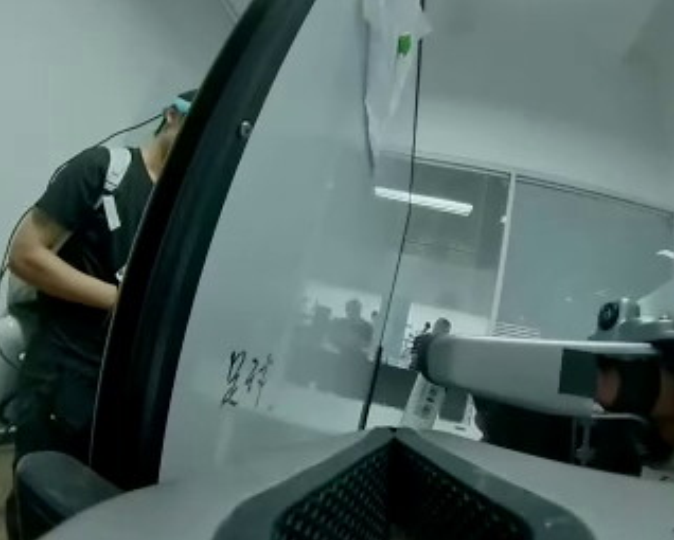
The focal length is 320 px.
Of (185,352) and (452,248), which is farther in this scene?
(452,248)

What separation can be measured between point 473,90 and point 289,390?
2.48 meters

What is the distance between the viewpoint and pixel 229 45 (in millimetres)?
97

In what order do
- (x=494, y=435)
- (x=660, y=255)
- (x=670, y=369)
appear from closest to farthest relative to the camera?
(x=670, y=369) → (x=494, y=435) → (x=660, y=255)

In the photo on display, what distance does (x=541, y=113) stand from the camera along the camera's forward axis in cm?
185.9

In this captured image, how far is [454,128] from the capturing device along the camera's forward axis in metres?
1.99

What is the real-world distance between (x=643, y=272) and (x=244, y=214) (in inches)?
97.32

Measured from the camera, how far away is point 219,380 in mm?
126

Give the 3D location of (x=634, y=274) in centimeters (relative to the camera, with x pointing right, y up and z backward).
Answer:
(192.2, -2.5, -154.9)

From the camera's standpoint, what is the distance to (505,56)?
1.99 m

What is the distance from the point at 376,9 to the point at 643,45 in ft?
10.14

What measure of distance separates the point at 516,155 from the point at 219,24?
254.7 cm

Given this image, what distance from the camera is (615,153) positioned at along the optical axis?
1682 mm

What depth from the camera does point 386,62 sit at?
0.28 meters

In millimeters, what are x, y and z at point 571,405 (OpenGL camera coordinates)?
(102, -61, -112)

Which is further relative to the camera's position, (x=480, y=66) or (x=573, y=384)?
(x=480, y=66)

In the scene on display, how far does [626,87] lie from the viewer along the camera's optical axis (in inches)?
67.31
